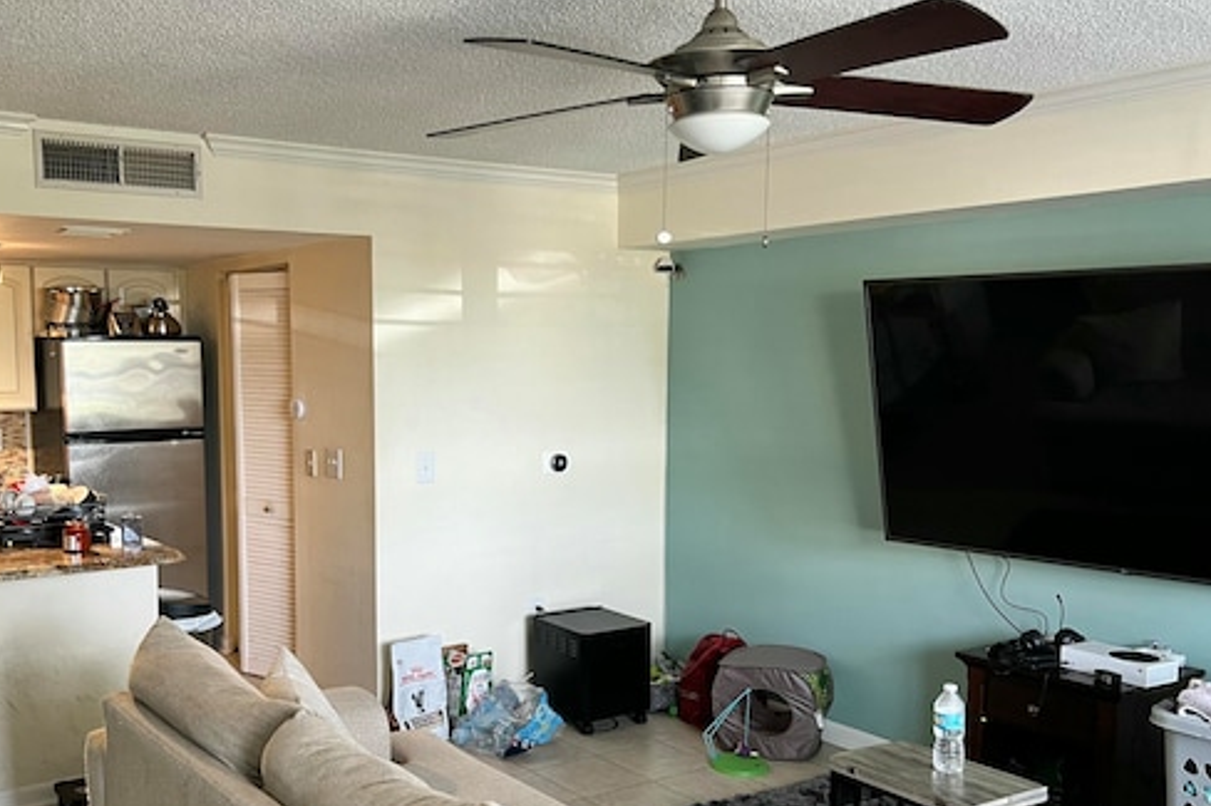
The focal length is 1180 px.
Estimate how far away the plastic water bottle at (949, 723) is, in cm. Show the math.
Edges: (949, 682), (949, 777)
Real size ≈ 23.7 cm
Apparent size = 777 − 682 = 95 px
Depth = focal length × real size ÷ apparent size = 1180 × 23.7 ÷ 95 = 294.4 cm
